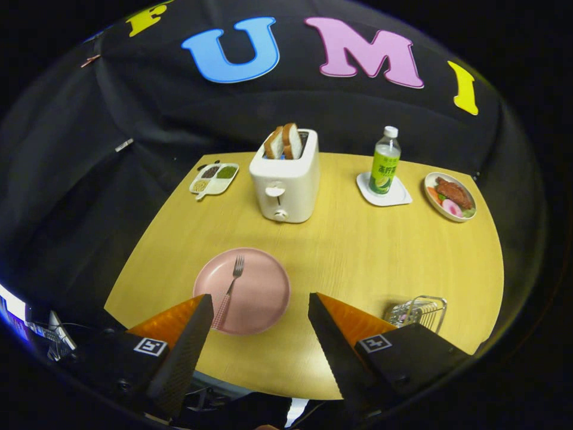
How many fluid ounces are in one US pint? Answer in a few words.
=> 16 US fluid ounces
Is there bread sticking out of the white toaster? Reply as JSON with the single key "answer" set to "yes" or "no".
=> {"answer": "yes"}
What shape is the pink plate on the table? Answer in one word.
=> Round
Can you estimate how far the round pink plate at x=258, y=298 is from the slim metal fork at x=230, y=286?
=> roughly 0.063 m
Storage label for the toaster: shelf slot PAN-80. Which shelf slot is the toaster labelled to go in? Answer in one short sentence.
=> The toaster goes in shelf slot PAN-80.
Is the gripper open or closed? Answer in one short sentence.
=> The gripper is open.
